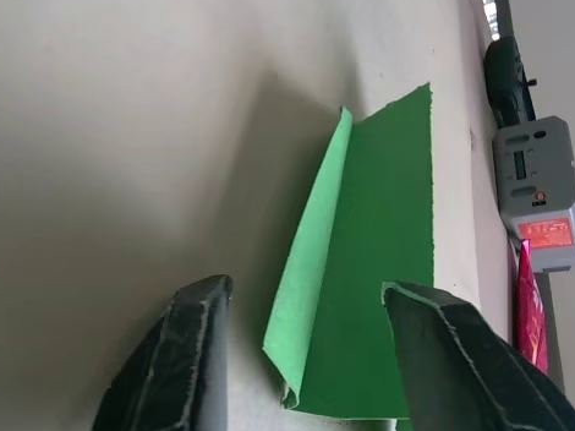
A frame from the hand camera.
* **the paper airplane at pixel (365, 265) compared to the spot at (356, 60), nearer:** The paper airplane at pixel (365, 265)
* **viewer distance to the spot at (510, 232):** 18.8 inches
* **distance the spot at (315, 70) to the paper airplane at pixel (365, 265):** 2.8 inches
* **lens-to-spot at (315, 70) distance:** 6.6 inches
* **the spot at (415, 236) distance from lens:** 5.7 inches
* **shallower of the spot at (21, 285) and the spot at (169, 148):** The spot at (21, 285)
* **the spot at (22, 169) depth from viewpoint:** 2.9 inches
